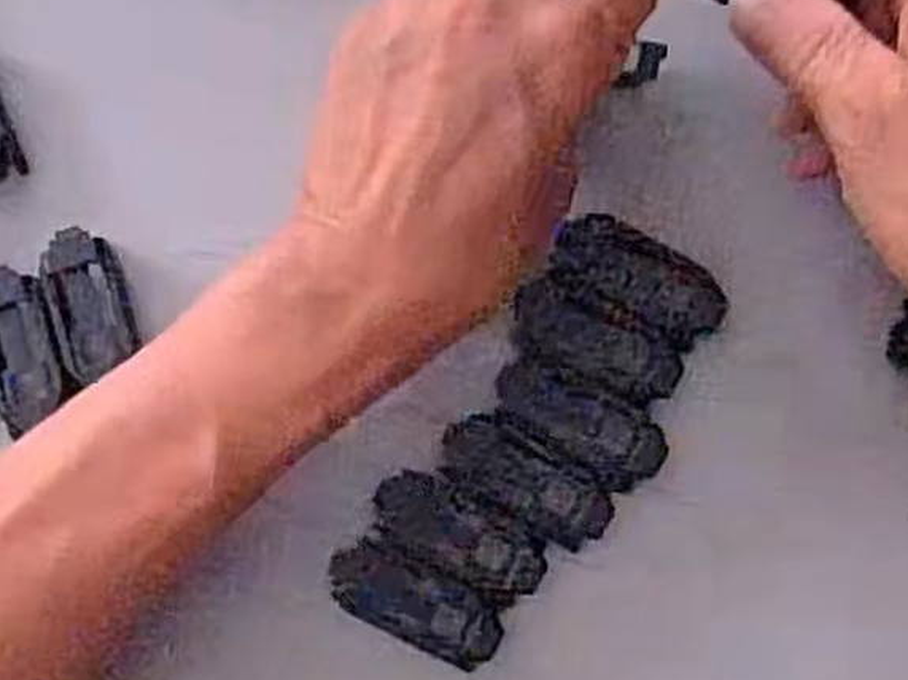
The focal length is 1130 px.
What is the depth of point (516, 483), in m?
0.32
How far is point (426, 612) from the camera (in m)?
0.32
